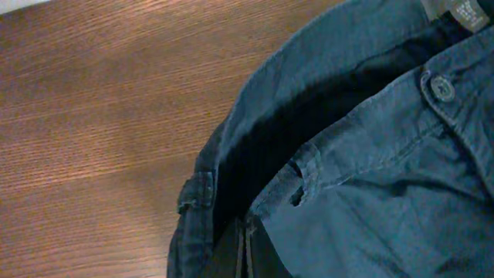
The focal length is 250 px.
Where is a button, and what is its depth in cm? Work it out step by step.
Position in the image: (443, 87)
Edges: (437, 77), (448, 101)
Span in the image = √((448 - 437)² + (101 - 77)²) = 26 px
Real span ≈ 1.9 cm
Depth = focal length · real span / span in the image = 250 · 1.9 / 26 = 18.3 cm
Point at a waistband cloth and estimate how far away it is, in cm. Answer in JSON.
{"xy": [370, 192], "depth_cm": 18.2}
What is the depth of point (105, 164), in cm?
20.3
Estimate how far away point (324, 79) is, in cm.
18.1
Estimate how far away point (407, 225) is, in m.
0.18
